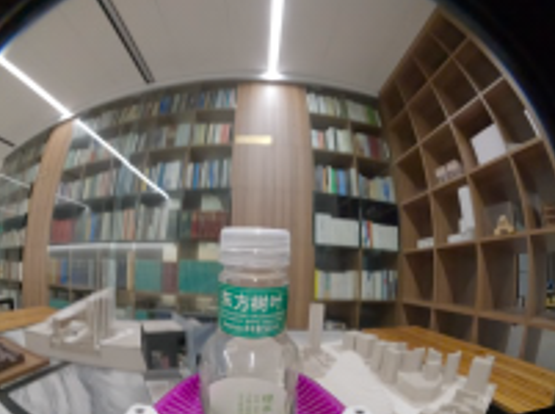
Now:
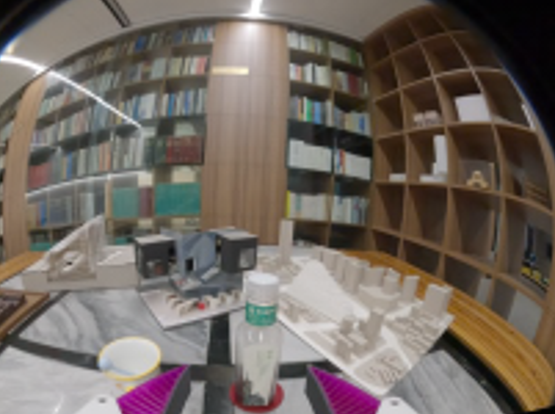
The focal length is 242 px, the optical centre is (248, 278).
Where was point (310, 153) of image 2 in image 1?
[337, 227]
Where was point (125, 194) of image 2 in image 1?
[148, 267]
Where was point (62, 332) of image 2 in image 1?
[52, 408]
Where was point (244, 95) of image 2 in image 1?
[268, 167]
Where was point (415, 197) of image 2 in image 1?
[444, 260]
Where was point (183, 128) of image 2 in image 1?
[209, 202]
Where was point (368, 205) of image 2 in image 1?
[397, 278]
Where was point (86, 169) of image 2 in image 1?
[110, 234]
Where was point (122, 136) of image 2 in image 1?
[147, 205]
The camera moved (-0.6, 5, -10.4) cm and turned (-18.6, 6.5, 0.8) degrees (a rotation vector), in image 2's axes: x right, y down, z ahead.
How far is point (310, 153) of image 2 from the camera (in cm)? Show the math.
Match in image 1: (337, 227)
Lens distortion: too large to triangulate
Depth by eye ~ 202.0 cm
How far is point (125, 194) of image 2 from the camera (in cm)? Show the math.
Match in image 1: (148, 267)
Lens distortion: too large to triangulate
Depth by eye ~ 199.2 cm
